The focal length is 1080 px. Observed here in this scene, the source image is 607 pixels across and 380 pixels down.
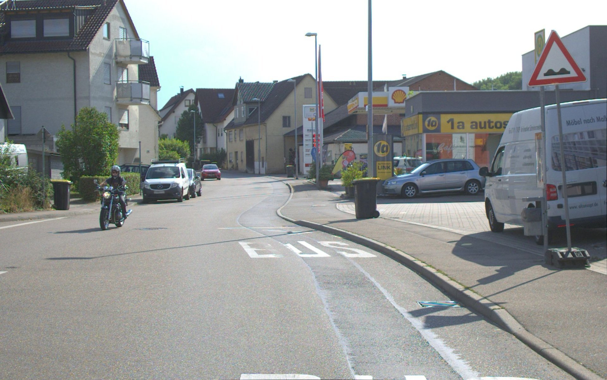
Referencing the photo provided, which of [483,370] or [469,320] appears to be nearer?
[483,370]

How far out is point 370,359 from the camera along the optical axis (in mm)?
8831

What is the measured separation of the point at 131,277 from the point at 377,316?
499cm

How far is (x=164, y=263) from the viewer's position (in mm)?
17406

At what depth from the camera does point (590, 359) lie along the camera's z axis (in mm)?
8508

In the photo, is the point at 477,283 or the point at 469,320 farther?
the point at 477,283

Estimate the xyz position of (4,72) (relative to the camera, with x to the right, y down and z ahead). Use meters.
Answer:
(-15.20, -5.75, 55.52)

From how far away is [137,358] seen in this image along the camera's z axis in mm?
8745

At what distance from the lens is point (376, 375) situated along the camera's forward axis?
26.5 ft

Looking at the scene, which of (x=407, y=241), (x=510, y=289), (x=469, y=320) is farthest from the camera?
(x=407, y=241)

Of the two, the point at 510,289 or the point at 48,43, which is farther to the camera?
the point at 48,43

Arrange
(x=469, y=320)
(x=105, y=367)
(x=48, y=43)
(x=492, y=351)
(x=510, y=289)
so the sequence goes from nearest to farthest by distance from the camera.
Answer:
(x=105, y=367) → (x=492, y=351) → (x=469, y=320) → (x=510, y=289) → (x=48, y=43)

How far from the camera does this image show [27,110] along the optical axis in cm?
6783

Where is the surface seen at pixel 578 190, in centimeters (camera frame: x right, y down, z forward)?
(470, 8, 1836)

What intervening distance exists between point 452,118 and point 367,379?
38310mm

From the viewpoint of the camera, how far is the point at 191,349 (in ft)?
30.6

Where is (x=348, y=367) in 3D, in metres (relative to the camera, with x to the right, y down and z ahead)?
(0.37, 1.41, 8.50)

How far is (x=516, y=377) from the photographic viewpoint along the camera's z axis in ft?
26.8

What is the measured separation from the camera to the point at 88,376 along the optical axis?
315 inches

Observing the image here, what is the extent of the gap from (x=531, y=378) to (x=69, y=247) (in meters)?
14.0

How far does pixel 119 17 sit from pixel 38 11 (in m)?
5.15

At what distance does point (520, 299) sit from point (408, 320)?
1496 millimetres

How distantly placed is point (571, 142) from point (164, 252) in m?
7.34
